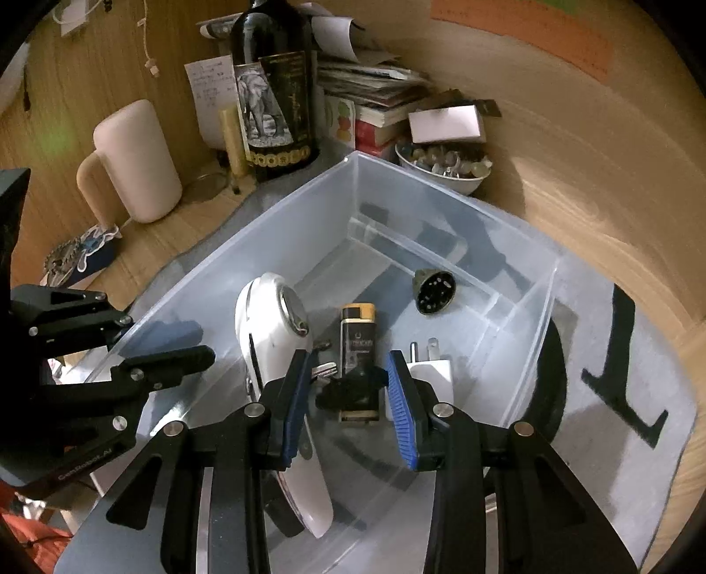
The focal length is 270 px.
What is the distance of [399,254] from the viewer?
0.710 feet

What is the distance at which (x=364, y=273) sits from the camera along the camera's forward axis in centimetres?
21.2

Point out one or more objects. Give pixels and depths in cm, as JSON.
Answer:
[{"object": "pink jug", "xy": [133, 159], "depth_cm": 20.1}, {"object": "white plug", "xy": [430, 367], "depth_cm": 13.1}]

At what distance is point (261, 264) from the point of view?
0.535ft

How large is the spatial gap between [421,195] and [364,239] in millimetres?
70

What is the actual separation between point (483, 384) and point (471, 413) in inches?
0.89

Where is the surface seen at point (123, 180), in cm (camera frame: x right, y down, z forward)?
(-25.2, -12.8, 21.2)

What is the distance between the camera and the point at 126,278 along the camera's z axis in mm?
227

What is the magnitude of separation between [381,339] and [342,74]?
0.794 feet

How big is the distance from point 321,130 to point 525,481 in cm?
30.7

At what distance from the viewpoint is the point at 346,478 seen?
132mm

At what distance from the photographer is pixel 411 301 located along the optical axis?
0.20 meters

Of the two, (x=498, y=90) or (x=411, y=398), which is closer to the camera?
(x=411, y=398)

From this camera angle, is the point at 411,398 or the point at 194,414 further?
the point at 194,414

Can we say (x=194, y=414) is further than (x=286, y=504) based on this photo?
Yes

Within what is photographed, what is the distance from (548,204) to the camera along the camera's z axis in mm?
253

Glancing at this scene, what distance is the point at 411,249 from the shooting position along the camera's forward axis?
0.21 m

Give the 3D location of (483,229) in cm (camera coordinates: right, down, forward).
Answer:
(8.6, -4.0, 15.2)
